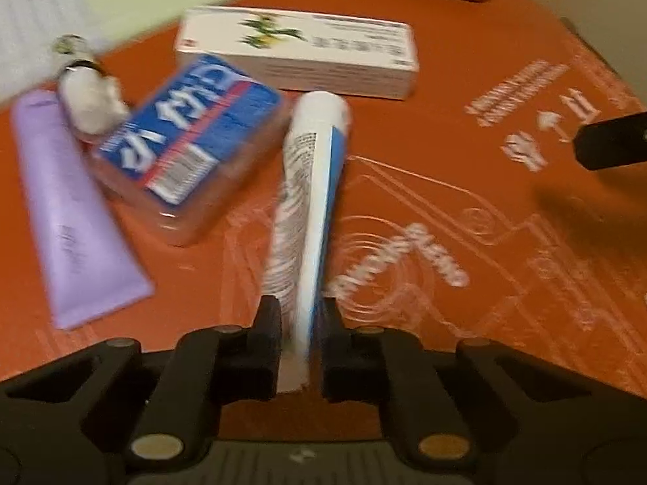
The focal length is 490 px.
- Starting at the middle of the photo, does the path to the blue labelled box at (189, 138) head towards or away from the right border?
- away from
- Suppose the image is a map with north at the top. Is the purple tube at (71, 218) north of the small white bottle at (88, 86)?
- no
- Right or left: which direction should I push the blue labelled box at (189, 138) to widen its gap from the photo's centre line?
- left
